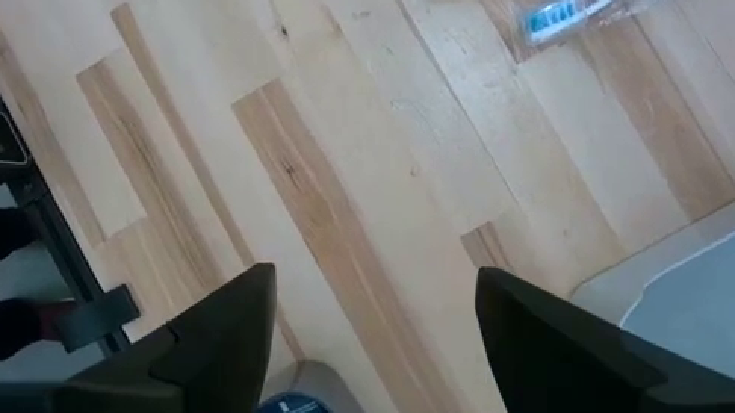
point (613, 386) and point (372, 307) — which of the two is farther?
point (372, 307)

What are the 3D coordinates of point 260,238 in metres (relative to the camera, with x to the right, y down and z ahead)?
(-0.072, 0.021, 0.324)

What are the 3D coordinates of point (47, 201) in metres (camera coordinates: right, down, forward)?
(-0.224, -0.003, 0.324)

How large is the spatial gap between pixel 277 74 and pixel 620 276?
24.7cm

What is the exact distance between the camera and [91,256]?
0.324m

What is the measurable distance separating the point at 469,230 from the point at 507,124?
0.239 ft

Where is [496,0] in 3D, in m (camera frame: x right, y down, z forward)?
(0.084, -0.134, 0.324)

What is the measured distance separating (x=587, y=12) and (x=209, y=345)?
1.064ft

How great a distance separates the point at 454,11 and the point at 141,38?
0.213 m

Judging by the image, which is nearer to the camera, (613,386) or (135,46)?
(613,386)

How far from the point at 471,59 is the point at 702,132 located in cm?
15.2

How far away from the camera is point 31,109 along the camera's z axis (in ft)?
1.066

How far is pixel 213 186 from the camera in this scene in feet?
1.065

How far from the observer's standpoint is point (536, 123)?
32.4cm

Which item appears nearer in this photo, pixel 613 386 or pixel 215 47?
pixel 613 386

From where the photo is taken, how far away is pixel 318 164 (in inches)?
12.77

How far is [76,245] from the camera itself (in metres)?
0.323

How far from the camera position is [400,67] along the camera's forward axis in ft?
1.065

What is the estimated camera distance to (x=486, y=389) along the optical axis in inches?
12.71

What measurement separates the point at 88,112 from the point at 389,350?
0.263 m

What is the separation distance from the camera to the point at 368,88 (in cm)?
32.5
